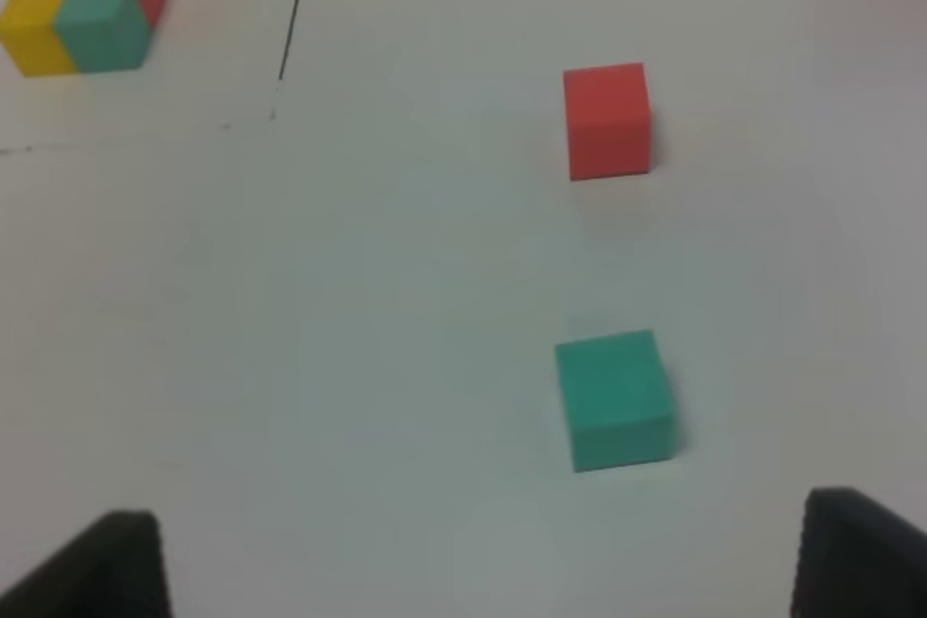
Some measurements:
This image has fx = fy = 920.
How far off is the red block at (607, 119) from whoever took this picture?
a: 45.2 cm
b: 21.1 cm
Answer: a: 45.2 cm
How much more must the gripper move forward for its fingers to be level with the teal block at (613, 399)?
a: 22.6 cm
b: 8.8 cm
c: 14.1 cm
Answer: a: 22.6 cm
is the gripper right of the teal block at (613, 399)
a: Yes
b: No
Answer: b: No
